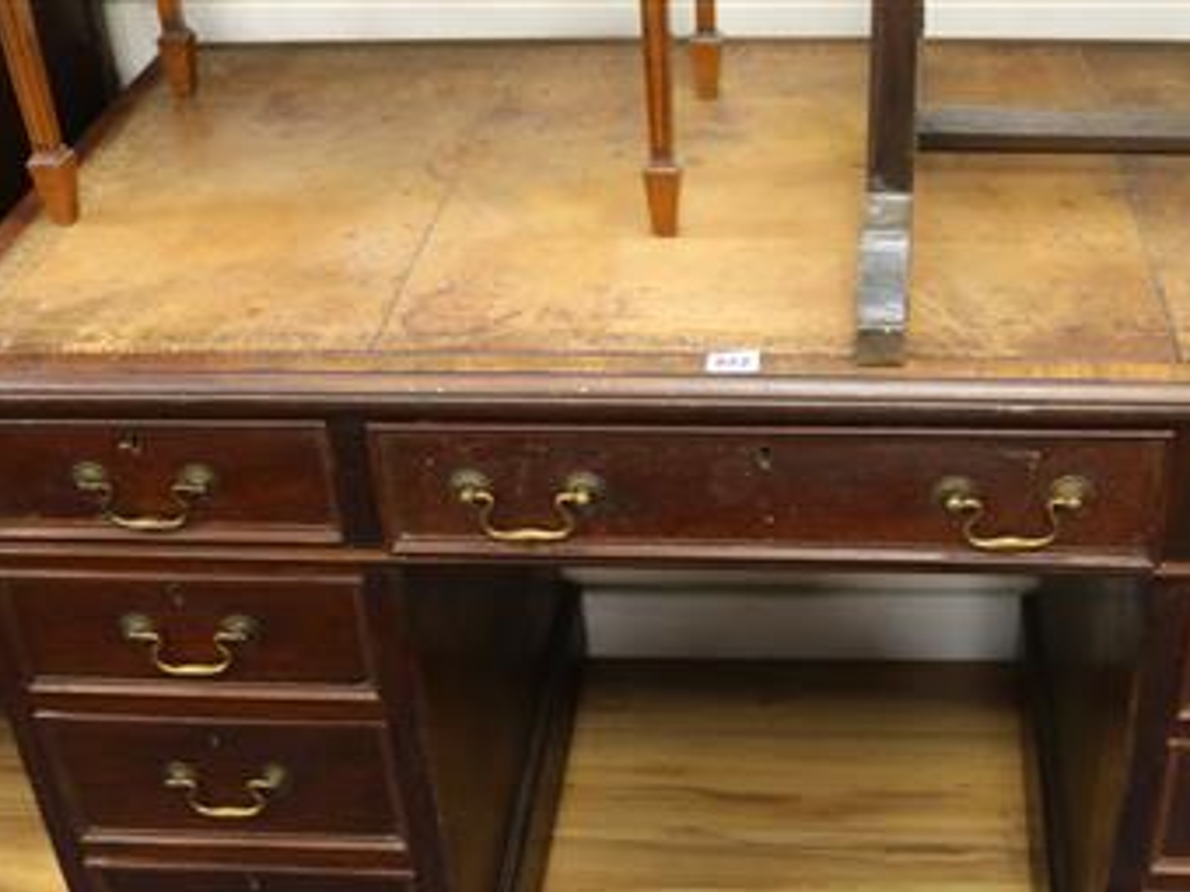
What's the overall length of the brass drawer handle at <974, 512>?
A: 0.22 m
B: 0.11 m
B
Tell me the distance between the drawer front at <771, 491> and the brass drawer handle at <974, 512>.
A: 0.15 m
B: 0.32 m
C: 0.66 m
A
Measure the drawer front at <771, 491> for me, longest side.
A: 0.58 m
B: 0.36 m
A
